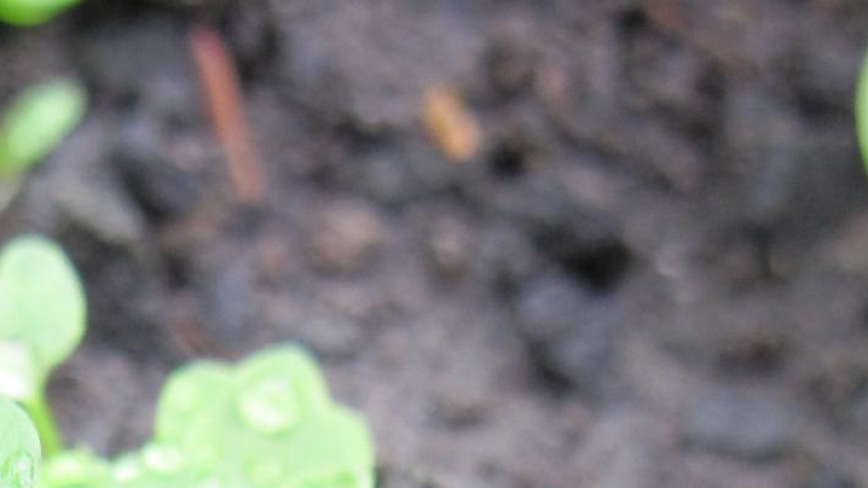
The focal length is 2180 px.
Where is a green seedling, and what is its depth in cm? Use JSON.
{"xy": [1, 318], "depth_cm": 11.9}
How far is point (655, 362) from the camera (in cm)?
15.4
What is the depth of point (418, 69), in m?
0.16
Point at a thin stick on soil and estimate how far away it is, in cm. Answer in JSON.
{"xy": [227, 110], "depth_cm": 16.1}
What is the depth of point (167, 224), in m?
0.16
